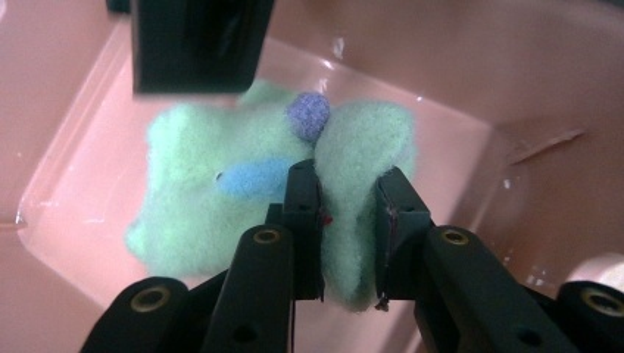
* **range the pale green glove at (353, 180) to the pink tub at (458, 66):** 7.2 cm.
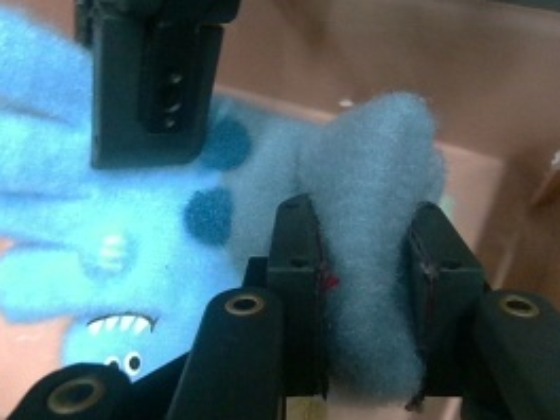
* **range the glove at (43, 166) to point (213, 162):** 4.0 cm.
